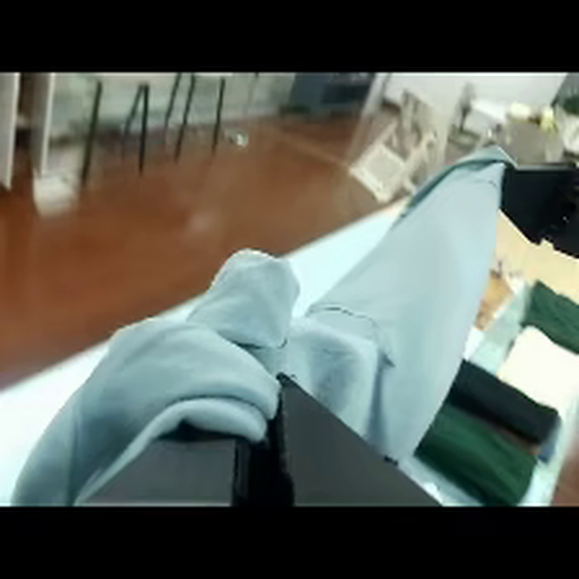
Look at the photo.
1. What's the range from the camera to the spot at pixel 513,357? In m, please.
1.58 m.
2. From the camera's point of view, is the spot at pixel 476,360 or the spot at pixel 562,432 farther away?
The spot at pixel 476,360.
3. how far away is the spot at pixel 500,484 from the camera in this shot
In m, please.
1.04 m.
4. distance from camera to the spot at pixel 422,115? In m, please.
4.72 m.
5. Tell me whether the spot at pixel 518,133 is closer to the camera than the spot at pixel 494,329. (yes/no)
No.
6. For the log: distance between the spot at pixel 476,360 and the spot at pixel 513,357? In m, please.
0.13 m.
